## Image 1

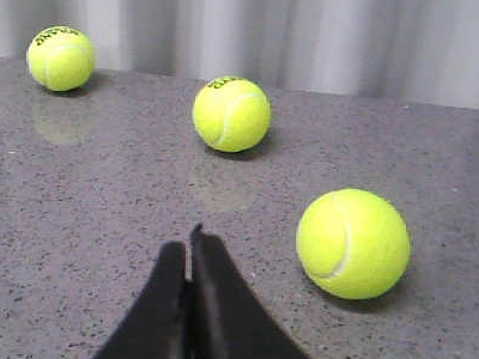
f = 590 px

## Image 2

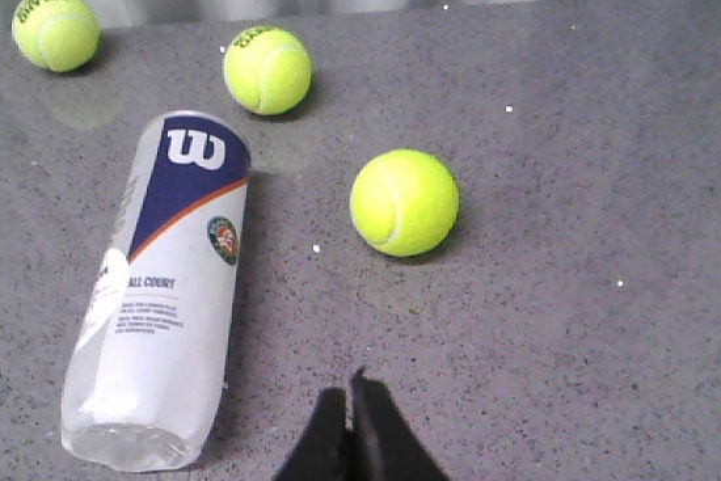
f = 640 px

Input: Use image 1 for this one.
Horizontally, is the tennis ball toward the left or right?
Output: right
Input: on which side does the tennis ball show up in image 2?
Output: left
